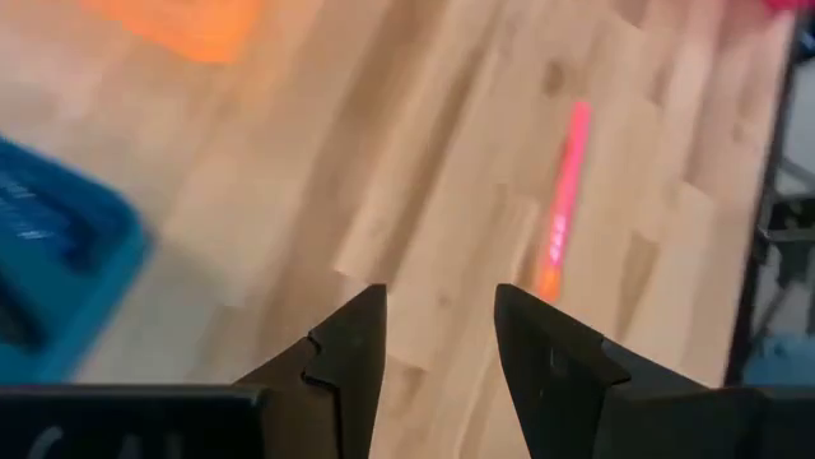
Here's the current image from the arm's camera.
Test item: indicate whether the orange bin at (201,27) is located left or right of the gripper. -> left
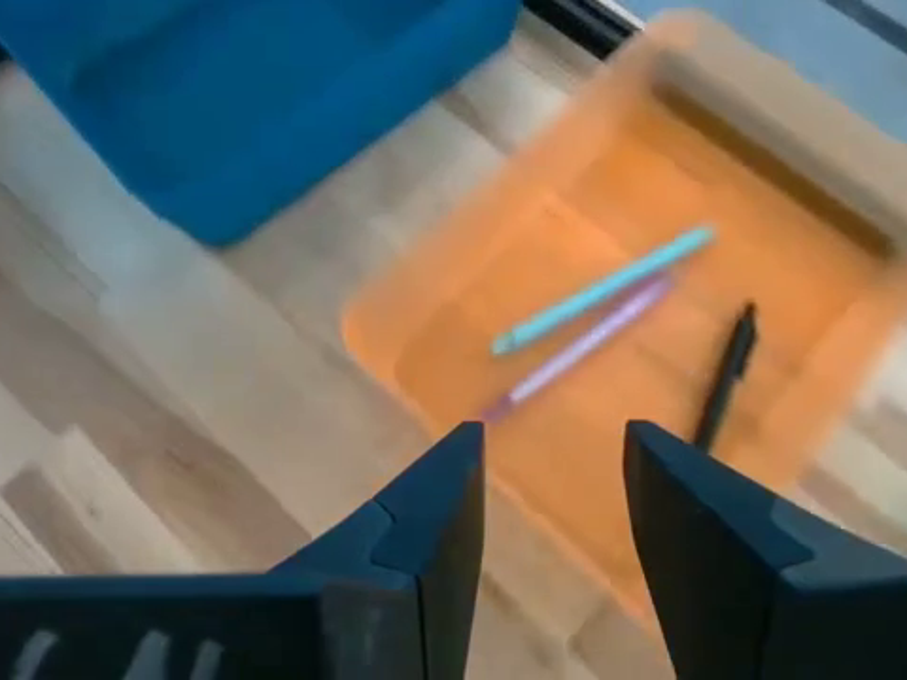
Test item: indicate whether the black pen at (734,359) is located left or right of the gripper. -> right
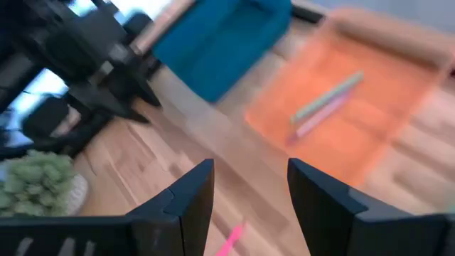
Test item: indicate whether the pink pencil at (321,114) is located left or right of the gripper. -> right
